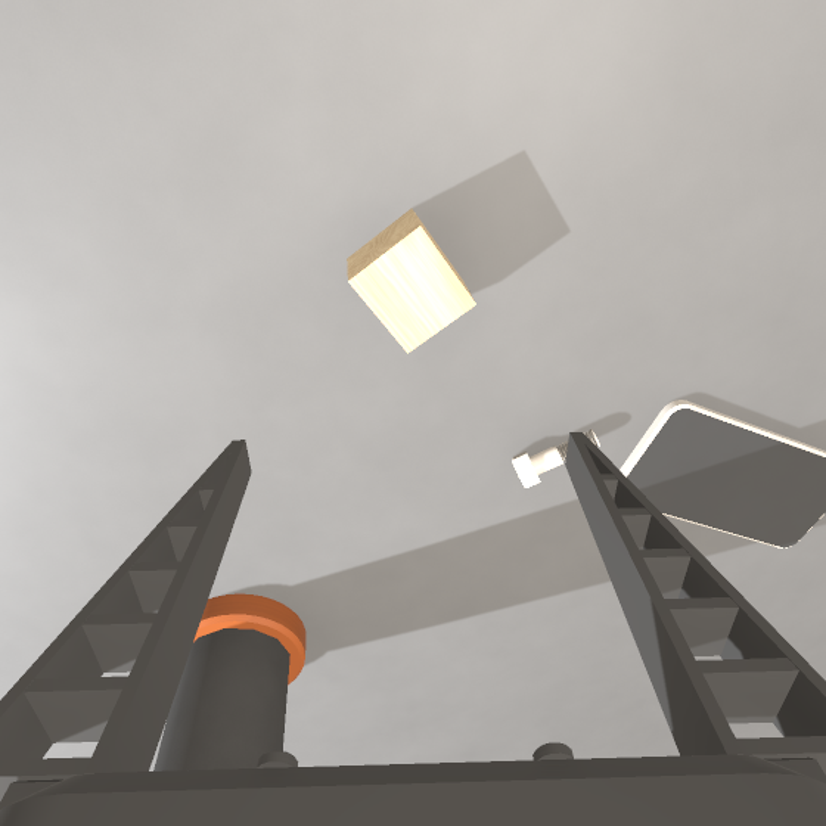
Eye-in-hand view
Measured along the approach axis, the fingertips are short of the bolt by 5.8 in.
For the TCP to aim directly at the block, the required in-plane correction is 0.1 in to the right and 0.4 in up.
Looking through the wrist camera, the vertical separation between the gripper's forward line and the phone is 5.3 in down.
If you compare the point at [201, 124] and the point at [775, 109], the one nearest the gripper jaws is the point at [201, 124].
